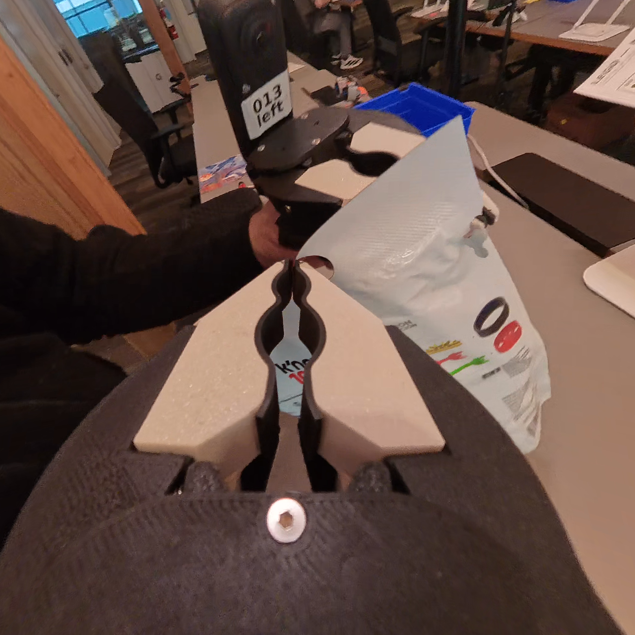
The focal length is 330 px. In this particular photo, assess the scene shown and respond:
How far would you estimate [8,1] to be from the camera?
2.971 meters

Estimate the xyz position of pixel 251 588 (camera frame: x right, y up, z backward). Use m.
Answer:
(-0.009, -0.035, -0.045)

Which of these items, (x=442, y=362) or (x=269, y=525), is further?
(x=442, y=362)

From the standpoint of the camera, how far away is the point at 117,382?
298mm

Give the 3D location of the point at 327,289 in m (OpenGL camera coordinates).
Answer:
(0.003, 0.010, -0.111)

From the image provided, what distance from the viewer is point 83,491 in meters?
0.055

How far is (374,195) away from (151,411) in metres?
0.108

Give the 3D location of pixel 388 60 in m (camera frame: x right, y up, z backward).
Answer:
(0.538, 2.001, -2.443)

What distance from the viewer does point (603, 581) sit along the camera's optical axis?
290mm

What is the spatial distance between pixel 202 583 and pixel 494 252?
0.514 ft

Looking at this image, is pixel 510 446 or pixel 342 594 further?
pixel 510 446

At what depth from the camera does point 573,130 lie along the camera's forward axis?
6.532ft

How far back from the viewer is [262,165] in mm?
200

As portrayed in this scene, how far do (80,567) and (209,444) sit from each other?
0.97 inches

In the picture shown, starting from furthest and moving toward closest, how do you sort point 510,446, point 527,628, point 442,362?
point 442,362
point 510,446
point 527,628

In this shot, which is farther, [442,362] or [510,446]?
[442,362]

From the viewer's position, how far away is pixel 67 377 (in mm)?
244

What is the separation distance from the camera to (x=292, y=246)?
225 millimetres

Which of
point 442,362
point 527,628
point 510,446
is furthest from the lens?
point 442,362

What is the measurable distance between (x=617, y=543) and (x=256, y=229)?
0.390 m

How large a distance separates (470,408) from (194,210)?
30.70 inches

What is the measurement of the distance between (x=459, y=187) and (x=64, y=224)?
2.464 feet

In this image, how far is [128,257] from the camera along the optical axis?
1.078 feet
